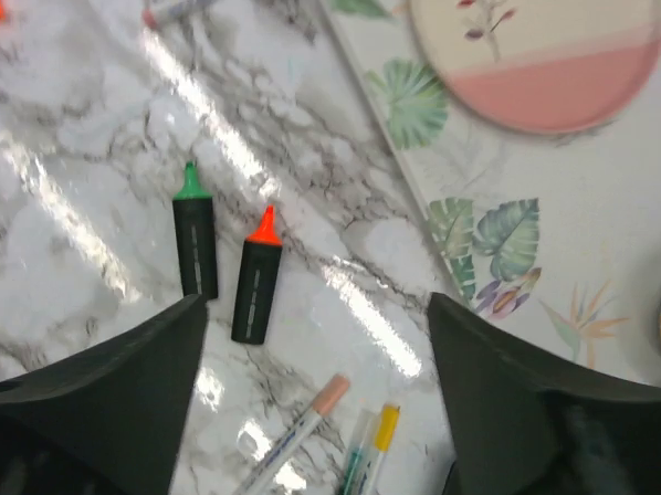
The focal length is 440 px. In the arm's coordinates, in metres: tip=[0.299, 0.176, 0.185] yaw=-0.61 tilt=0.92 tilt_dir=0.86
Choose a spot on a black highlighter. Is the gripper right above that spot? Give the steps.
Black highlighter: at (260, 262)
Where the gripper would land: (293, 284)
Offset right in the picture ≈ -0.024 m
Offset up in the picture ≈ 0.016 m
Picture right, in the arm's axes = (cos(yaw), sin(yaw)) = (cos(-0.61), sin(-0.61)) = (0.820, -0.573)
Picture up, in the arm's axes = (-sin(yaw), cos(yaw)) = (0.573, 0.820)
Move = offset right * picture right + offset up * picture up = -0.024 * (0.820, -0.573) + 0.016 * (0.573, 0.820) = (-0.011, 0.027) m
Goal = tip + move = (0.299, 0.176) + (-0.011, 0.027) = (0.288, 0.203) m
Length of the move = sqrt((-0.011)^2 + 0.027^2) = 0.029 m
Lined up (within 0.02 m)? 0.029 >= 0.02, so no
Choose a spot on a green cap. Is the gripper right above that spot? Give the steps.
Green cap: at (191, 190)
Where the gripper would land: (293, 284)
Offset right in the picture ≈ -0.071 m
Offset up in the picture ≈ 0.066 m
Picture right, in the arm's axes = (cos(yaw), sin(yaw)) = (cos(-0.61), sin(-0.61)) = (0.820, -0.573)
Picture up, in the arm's axes = (-sin(yaw), cos(yaw)) = (0.573, 0.820)
Move = offset right * picture right + offset up * picture up = -0.071 * (0.820, -0.573) + 0.066 * (0.573, 0.820) = (-0.020, 0.095) m
Goal = tip + move = (0.299, 0.176) + (-0.020, 0.095) = (0.279, 0.271) m
Length of the move = sqrt((-0.020)^2 + 0.095^2) = 0.097 m
Lined up (within 0.02 m)? 0.097 >= 0.02, so no
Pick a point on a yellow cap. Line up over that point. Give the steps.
Yellow cap: at (390, 411)
Where the gripper would land: (293, 284)
Offset right in the picture ≈ 0.071 m
Offset up in the picture ≈ -0.095 m
Picture right, in the arm's axes = (cos(yaw), sin(yaw)) = (cos(-0.61), sin(-0.61)) = (0.820, -0.573)
Picture up, in the arm's axes = (-sin(yaw), cos(yaw)) = (0.573, 0.820)
Move = offset right * picture right + offset up * picture up = 0.071 * (0.820, -0.573) + (-0.095) * (0.573, 0.820) = (0.004, -0.119) m
Goal = tip + move = (0.299, 0.176) + (0.004, -0.119) = (0.303, 0.057) m
Length of the move = sqrt(0.004^2 + (-0.119)^2) = 0.119 m
Already lined up (within 0.02 m)? 0.119 >= 0.02, so no
